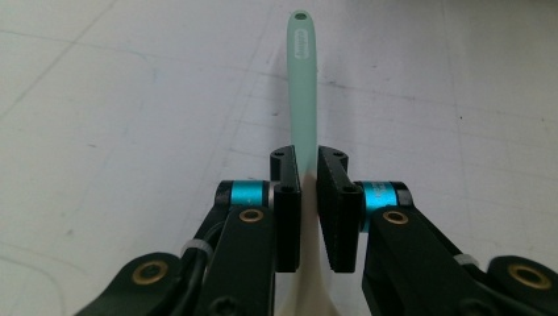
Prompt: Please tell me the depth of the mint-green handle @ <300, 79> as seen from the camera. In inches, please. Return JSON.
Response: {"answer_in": 5.2}

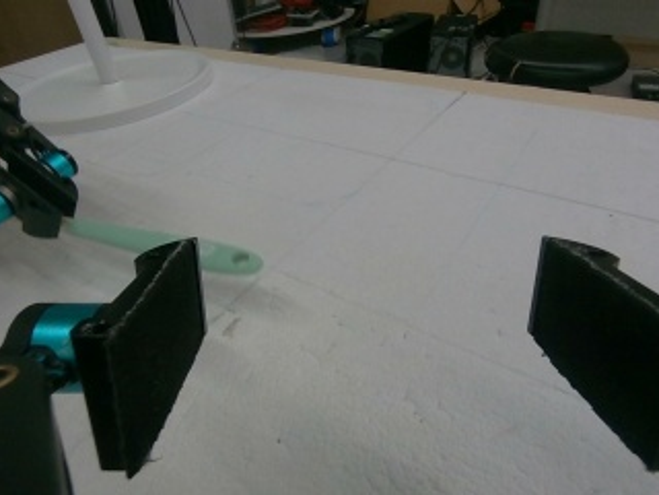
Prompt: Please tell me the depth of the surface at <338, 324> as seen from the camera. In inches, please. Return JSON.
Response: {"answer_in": 7.5}

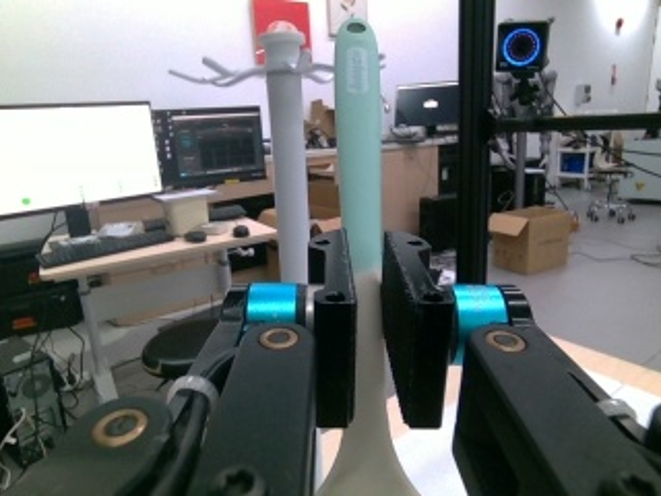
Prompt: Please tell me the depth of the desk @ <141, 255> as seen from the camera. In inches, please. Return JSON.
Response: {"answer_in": 58.1}

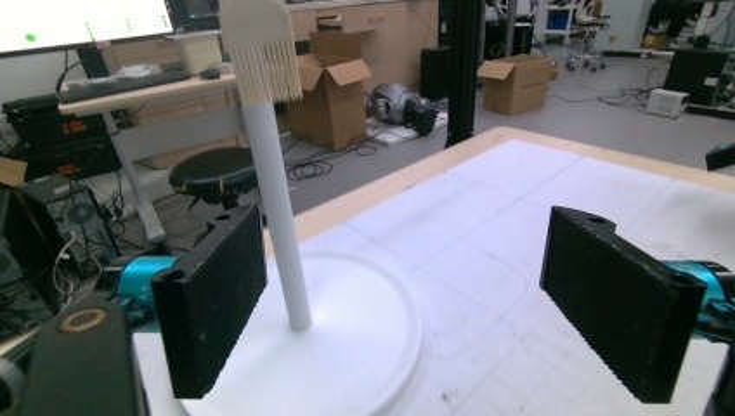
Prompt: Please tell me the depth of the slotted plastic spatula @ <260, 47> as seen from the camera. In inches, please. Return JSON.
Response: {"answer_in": 8.0}

